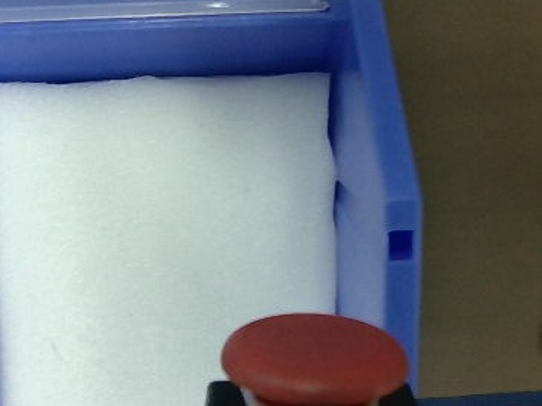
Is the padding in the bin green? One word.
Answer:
White
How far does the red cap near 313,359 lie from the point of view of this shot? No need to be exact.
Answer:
15 centimetres.
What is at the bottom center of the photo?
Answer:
A round red object
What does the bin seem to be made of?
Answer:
It seems to be made of plastic.
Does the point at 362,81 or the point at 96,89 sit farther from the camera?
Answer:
The point at 96,89.
